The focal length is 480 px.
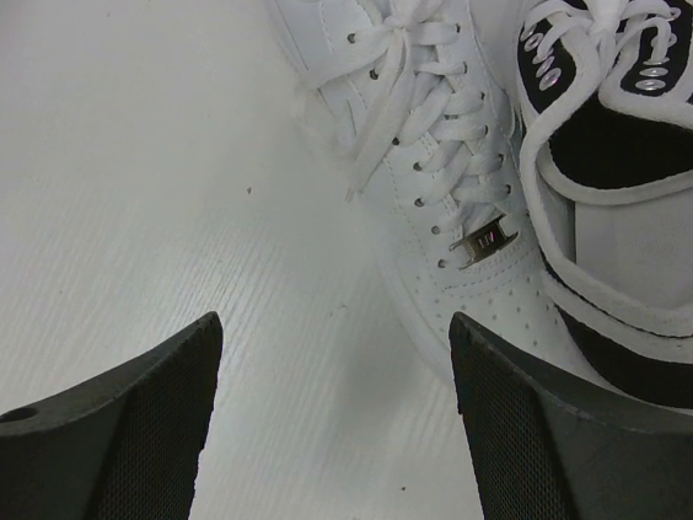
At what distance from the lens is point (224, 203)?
26.7 cm

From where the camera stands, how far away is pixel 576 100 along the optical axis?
0.152 metres

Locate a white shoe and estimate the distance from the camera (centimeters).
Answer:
[428,123], 17.6 centimeters

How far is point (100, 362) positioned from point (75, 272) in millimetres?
52

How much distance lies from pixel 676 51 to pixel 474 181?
0.091 m

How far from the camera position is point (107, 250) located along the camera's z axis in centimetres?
26.5

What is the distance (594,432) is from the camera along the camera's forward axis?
65 mm

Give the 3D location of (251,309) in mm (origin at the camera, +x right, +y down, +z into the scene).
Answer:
(-51, 26, 259)

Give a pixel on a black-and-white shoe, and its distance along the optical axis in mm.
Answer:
(637, 209), 176 mm

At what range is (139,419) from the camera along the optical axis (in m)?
0.088

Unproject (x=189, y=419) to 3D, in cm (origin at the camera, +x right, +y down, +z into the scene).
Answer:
(-3.8, 3.9, 11.6)

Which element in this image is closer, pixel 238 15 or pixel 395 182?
pixel 395 182

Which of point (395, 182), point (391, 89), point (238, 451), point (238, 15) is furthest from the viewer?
point (238, 15)

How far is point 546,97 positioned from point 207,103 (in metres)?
0.190

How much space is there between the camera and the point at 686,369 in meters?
0.120

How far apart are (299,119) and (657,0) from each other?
174mm

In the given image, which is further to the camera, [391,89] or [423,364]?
[423,364]

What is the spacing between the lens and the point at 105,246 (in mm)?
265

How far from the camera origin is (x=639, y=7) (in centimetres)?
19.6
